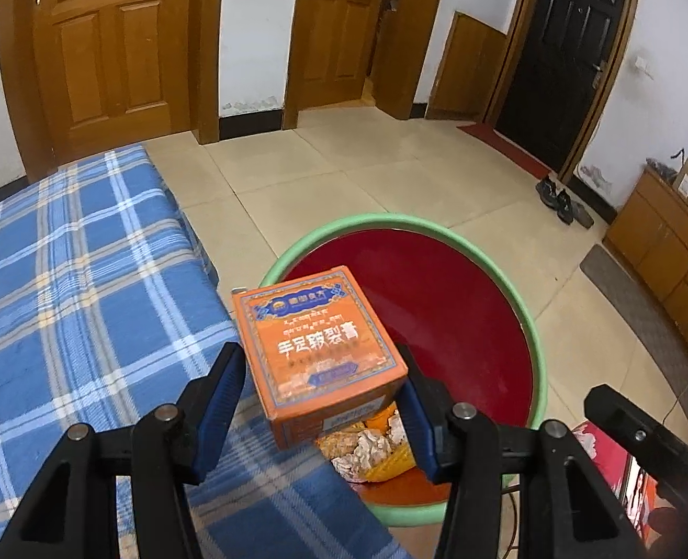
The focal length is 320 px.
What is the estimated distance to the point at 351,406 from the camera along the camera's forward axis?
0.304 ft

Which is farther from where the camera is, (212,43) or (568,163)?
(568,163)

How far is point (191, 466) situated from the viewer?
0.060m

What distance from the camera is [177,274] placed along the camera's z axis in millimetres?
188

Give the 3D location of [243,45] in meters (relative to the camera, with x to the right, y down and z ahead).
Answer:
(-0.426, -1.034, 1.093)

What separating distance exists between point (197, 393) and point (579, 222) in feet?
7.190

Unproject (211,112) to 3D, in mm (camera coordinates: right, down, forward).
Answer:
(-604, -775, 1255)

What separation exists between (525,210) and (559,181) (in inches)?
37.06

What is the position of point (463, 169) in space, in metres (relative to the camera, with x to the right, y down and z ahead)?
(0.688, -0.617, 1.669)

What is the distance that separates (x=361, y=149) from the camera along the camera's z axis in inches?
61.63

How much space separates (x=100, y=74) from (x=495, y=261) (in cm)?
192.2

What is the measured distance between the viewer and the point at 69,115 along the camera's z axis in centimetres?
95.2

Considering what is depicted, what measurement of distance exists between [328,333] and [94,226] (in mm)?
226

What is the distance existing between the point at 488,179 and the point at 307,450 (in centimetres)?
185.9

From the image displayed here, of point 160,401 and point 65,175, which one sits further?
point 65,175

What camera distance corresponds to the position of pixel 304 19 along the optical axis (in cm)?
114.2

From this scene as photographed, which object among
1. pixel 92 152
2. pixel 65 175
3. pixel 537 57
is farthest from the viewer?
pixel 537 57

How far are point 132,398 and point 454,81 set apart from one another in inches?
101.75

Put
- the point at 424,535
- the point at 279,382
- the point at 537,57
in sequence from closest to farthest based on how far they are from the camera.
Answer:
the point at 279,382, the point at 424,535, the point at 537,57

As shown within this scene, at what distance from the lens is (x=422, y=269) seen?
0.313 meters

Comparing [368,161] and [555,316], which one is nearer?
[555,316]

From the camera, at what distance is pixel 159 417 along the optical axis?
68 mm

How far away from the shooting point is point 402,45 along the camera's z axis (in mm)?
1698
